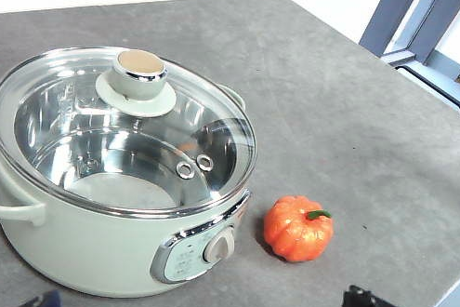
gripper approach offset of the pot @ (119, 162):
15.5 inches.
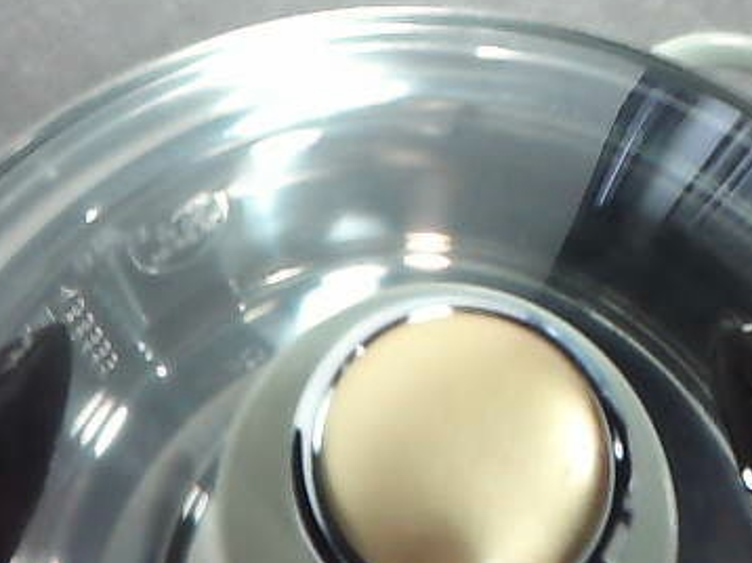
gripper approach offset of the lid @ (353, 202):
4.7 inches.
